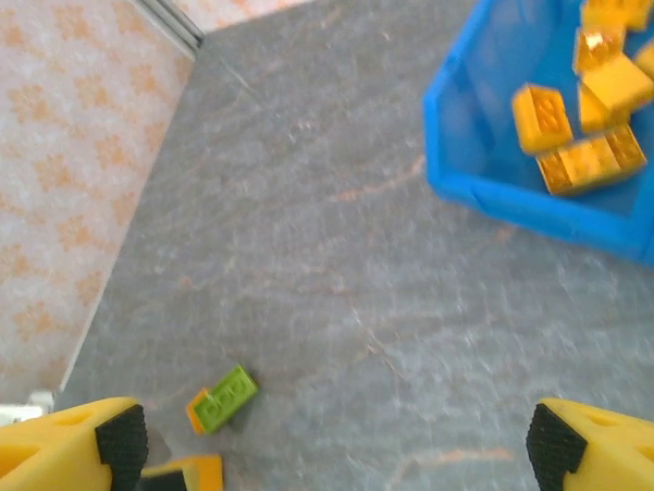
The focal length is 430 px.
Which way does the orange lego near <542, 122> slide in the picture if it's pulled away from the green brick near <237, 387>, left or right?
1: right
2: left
1: right
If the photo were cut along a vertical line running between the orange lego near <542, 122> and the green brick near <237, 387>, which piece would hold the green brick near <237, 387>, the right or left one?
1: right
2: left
2: left
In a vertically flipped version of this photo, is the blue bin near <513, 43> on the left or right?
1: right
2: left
1: right
